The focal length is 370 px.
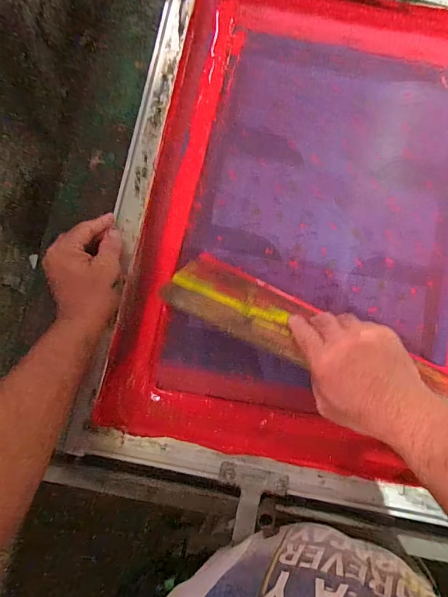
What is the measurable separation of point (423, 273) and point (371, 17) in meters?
0.402

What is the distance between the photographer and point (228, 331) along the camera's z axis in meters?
0.392

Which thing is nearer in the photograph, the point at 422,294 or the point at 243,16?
the point at 422,294

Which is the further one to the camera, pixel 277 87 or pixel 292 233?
pixel 277 87

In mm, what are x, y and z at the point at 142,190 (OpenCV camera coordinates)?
(-108, -143, 514)

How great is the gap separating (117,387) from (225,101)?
43.7 centimetres

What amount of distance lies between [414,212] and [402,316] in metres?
0.151

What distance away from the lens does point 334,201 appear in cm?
52.1

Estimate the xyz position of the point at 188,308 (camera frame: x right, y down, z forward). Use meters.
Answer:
(-0.036, 0.012, 0.394)

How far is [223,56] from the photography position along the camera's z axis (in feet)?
1.888

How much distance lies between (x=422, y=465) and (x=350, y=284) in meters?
0.264

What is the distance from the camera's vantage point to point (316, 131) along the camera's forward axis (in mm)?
548

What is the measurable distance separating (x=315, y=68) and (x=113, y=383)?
1.801 ft

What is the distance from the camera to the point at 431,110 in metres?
0.550

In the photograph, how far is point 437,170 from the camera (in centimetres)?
52.6

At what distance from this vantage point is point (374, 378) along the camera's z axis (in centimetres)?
32.7

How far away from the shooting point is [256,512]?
1.384ft

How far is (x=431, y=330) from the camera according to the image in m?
0.483

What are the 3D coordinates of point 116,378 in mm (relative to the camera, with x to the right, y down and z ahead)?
(-135, 103, 475)

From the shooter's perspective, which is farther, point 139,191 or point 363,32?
point 363,32

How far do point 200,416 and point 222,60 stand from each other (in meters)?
0.522
